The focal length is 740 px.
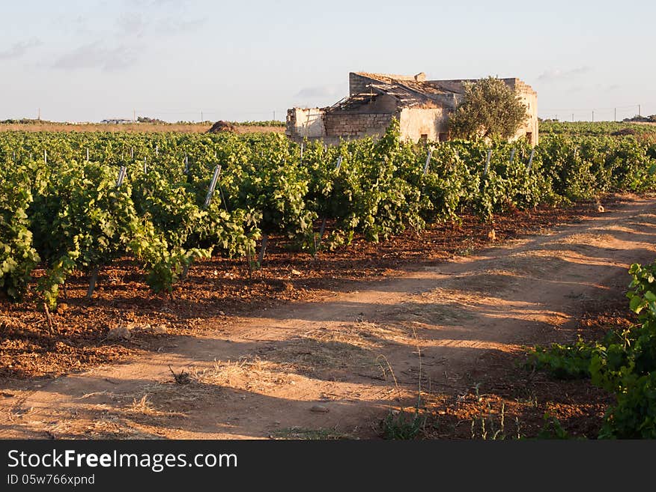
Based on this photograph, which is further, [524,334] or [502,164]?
[502,164]

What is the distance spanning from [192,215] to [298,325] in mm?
2397

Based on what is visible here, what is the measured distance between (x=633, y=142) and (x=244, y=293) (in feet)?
64.6

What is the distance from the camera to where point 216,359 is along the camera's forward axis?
7.16 metres

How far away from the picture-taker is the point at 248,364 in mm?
6934

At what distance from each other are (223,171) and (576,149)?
1276 centimetres

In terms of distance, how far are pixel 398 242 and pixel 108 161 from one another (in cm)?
1268

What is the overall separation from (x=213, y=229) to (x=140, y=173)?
290 centimetres

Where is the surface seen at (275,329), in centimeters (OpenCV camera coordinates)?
(-59, 93, 821)

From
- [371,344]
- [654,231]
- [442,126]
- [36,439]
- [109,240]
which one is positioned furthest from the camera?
[442,126]

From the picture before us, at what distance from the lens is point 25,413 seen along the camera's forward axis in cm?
576

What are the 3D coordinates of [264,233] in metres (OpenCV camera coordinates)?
(-0.98, -0.20, 11.35)

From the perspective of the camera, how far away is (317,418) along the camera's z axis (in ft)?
18.9

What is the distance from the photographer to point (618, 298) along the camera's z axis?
32.6 ft

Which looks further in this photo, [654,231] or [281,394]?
[654,231]

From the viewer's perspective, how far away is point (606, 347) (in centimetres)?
590

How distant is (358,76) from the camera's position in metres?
33.2

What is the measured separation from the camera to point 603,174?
2329cm

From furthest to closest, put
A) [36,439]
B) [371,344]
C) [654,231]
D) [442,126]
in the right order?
[442,126] → [654,231] → [371,344] → [36,439]

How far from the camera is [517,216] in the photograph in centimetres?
1846

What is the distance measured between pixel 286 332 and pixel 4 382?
2.87m

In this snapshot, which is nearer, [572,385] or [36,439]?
[36,439]
